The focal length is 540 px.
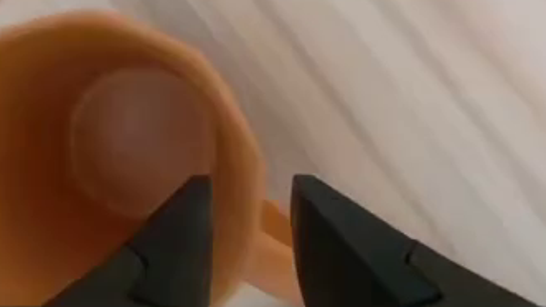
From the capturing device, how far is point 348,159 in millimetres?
229

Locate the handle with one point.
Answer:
[273, 248]

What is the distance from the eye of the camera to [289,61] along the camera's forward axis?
221 mm

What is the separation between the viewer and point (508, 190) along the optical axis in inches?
9.27

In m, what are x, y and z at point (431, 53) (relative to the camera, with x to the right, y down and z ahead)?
(0.064, -0.041, 0.225)

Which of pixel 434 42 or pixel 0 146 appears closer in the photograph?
pixel 0 146

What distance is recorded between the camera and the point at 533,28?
22.6cm

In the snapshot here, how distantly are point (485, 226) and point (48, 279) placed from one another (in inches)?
6.87

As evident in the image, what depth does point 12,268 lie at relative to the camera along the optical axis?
15.0cm

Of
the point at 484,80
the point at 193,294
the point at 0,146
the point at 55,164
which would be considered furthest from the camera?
the point at 484,80

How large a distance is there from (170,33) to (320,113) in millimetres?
71

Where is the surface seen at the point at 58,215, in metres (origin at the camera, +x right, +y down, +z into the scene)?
(-0.079, 0.023, 0.192)

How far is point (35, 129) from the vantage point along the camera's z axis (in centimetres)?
18.6

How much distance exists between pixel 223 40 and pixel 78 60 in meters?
0.061

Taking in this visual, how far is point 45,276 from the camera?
0.158m

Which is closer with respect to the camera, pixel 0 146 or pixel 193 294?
pixel 193 294

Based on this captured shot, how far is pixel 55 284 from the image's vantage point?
0.158 metres
